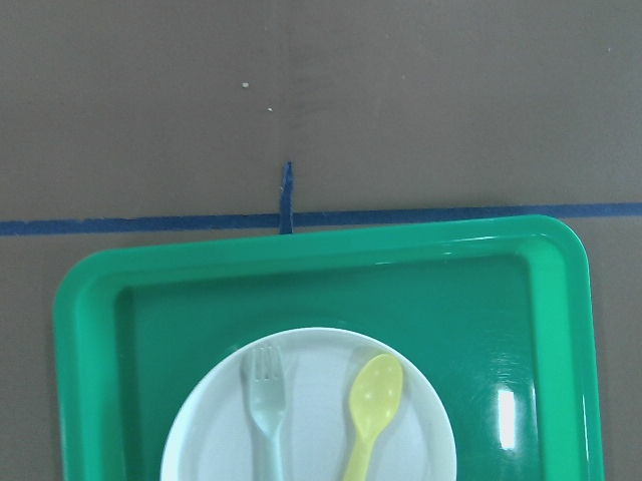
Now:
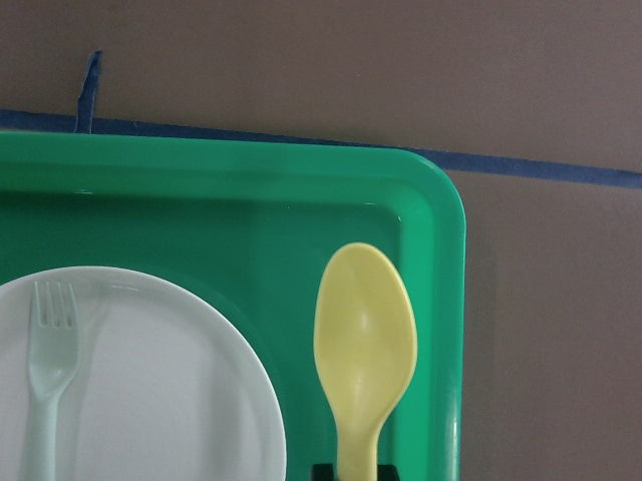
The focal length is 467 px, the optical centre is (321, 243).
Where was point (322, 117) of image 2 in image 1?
[461, 190]
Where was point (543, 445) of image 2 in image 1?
out of view
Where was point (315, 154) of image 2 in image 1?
[478, 226]
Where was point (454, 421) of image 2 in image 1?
[598, 407]
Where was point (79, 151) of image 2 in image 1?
[311, 247]
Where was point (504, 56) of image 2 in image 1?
[588, 126]
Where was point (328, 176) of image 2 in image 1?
[486, 240]
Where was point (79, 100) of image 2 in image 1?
[281, 201]
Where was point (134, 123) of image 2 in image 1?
[324, 213]
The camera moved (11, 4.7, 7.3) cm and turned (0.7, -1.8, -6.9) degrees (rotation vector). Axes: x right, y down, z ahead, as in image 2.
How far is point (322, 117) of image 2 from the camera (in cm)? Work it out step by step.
Match in image 1: (461, 190)
Lens distortion: small
Corrected for the turn = (461, 190) rotated by (-0.7, 1.8, 6.9) degrees = (482, 213)
Shift in x = 482 − 322 = 160 px
Pixels from centre = 482 − 321 = 161 px
Depth = (focal length × move right − pixels from centre × move ahead) ÷ shift = (467 × 11 − 161 × 7.3) ÷ 160 = (5137 − 1175.3) ÷ 160 = 3961.7 ÷ 160 = 24.8 cm
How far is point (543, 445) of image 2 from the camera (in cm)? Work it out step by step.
Match in image 1: out of view, so can't triangulate
Estimated depth ≈ 25.7 cm
